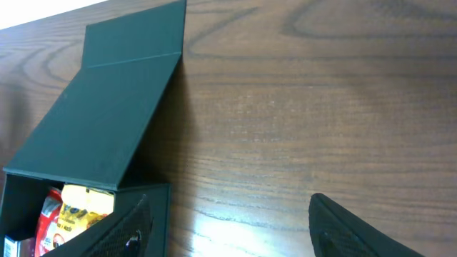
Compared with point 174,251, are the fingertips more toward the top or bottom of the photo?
top
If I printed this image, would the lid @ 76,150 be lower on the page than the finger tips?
no
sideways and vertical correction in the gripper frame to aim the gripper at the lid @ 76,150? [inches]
left 6.7 / down 2.4
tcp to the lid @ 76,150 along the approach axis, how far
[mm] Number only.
151
